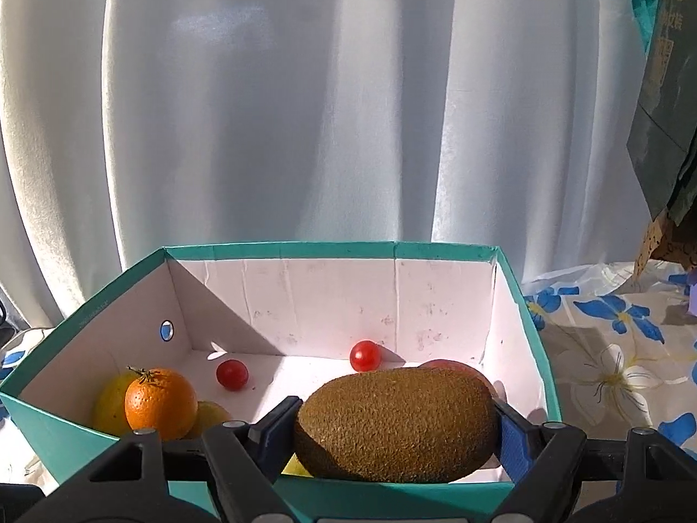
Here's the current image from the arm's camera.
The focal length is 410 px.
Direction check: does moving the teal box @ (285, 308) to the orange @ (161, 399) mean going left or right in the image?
Left

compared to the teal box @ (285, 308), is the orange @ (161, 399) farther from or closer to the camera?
Closer

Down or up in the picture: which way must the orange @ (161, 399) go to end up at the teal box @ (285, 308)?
Up

